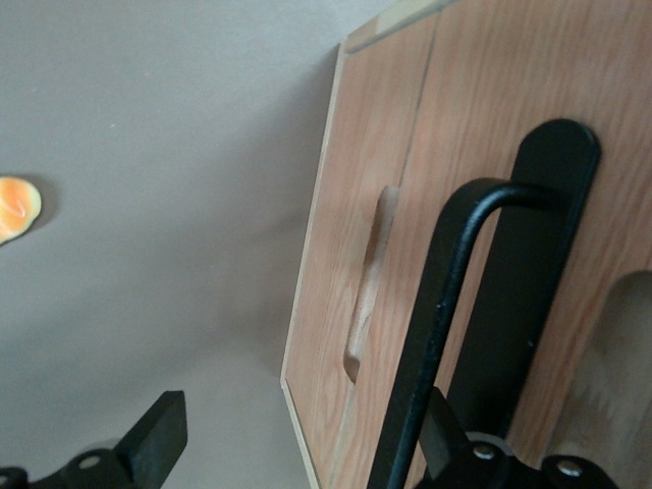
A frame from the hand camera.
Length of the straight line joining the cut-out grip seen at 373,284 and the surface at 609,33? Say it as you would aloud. sixteen centimetres
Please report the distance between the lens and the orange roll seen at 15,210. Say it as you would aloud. twenty-eight centimetres
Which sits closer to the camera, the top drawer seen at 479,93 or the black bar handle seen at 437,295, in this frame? the black bar handle
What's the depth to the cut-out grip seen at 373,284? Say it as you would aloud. twenty-three centimetres
